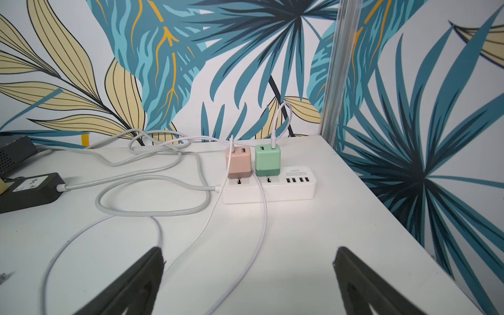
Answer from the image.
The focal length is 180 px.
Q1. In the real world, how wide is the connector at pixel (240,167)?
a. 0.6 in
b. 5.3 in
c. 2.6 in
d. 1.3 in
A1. d. 1.3 in

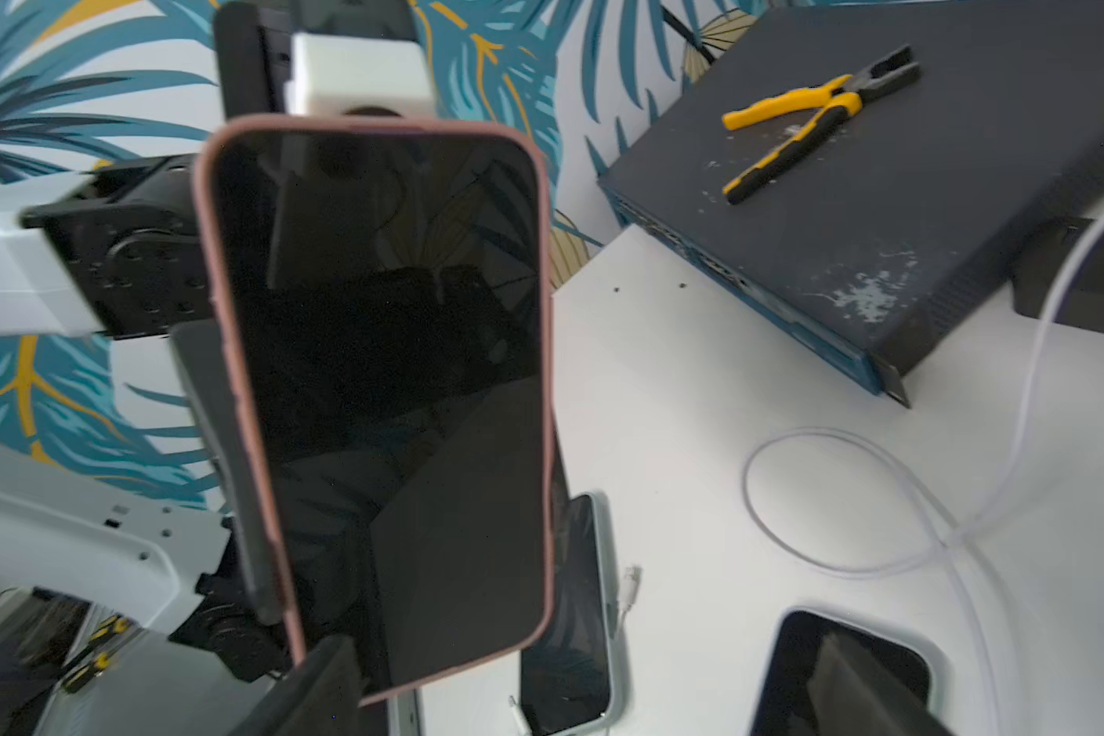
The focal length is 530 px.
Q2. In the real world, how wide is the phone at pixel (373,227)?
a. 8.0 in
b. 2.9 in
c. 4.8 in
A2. b. 2.9 in

